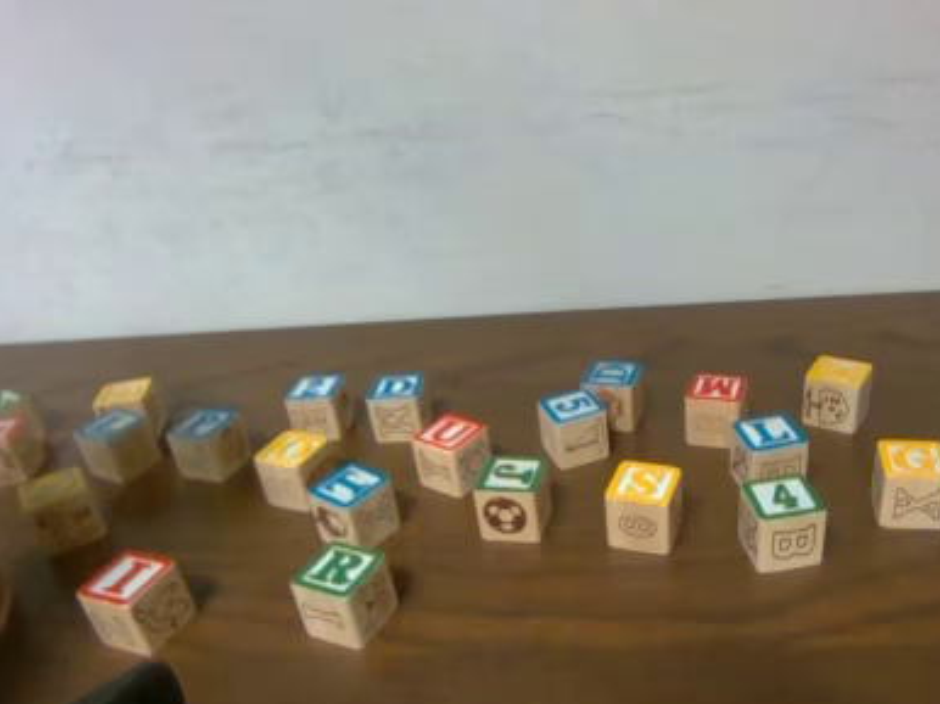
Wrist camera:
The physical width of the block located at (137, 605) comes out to 43 mm.
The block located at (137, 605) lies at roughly 327 mm from the camera.
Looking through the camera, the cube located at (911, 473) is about 356 mm away.
